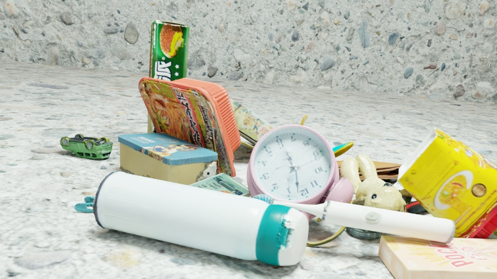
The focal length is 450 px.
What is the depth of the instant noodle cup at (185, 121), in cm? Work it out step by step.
Opposite edges: (140, 79), (240, 141)
Real size parallel to the image plane ≈ 19.5 cm
Size in the image = √((240 - 140)² + (141 - 79)²) = 118 px
Depth = focal length × real size / size in the image = 450 × 19.5 / 118 = 74.4 cm
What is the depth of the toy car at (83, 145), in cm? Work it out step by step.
Opposite edges: (60, 142), (112, 149)
Real size parallel to the image plane ≈ 9.1 cm
Size in the image = √((112 - 60)² + (149 - 142)²) = 52 px
Depth = focal length × real size / size in the image = 450 × 9.1 / 52 = 78.8 cm
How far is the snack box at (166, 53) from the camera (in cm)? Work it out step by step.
Opposite edges: (169, 21), (166, 80)
Real size parallel to the image plane ≈ 11.1 cm
Size in the image = √((169 - 166)² + (80 - 21)²) = 59 px
Depth = focal length × real size / size in the image = 450 × 11.1 / 59 = 84.7 cm
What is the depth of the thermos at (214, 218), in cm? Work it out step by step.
Opposite edges: (95, 195), (307, 241)
Real size parallel to the image plane ≈ 23.2 cm
Size in the image = √((307 - 95)² + (241 - 195)²) = 217 px
Depth = focal length × real size / size in the image = 450 × 23.2 / 217 = 48.1 cm
